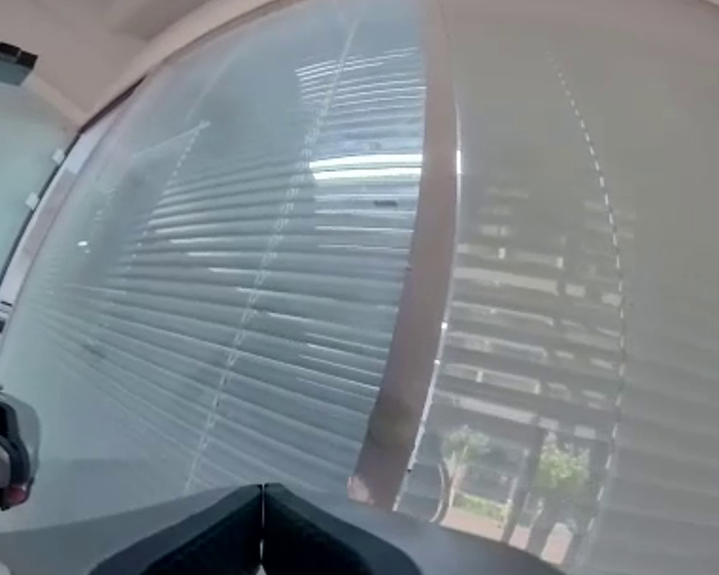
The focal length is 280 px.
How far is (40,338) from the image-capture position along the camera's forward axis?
374 millimetres

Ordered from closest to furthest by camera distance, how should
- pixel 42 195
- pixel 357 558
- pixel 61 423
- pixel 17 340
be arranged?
pixel 357 558, pixel 61 423, pixel 17 340, pixel 42 195

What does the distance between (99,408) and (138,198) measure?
0.41 m

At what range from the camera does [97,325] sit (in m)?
0.33

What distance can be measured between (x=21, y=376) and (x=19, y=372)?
22 mm

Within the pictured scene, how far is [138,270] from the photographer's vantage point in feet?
1.18

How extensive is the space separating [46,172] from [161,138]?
1337 mm

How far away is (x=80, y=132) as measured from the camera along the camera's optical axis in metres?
1.14

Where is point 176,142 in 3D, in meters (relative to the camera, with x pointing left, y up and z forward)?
(0.352, 0.326, 0.504)

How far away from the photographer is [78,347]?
1.067 feet

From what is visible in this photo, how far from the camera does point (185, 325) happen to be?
0.29 metres

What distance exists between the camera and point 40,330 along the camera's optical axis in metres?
0.38

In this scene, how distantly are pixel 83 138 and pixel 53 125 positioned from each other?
0.736 ft

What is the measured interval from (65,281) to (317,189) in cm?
60.5

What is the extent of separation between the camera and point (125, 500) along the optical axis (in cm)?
19.3

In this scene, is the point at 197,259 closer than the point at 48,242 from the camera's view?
Yes

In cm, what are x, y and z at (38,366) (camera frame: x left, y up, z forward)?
(65.5, -13.2, 33.6)

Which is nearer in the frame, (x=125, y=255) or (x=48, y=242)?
(x=125, y=255)

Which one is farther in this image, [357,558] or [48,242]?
[48,242]

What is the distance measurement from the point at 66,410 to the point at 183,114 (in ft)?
2.25

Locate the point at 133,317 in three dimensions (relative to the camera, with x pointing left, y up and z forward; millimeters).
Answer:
(313, -30, 318)

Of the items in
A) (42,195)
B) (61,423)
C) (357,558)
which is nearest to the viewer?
(357,558)

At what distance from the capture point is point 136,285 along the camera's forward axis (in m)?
0.34
